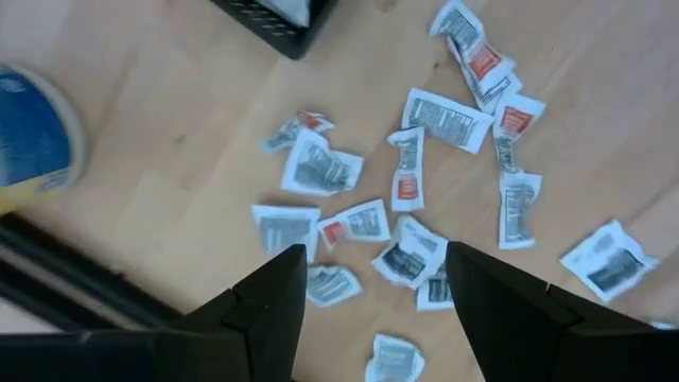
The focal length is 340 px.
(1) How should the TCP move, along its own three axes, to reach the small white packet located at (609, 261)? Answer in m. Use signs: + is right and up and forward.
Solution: (+0.199, -0.085, +0.137)
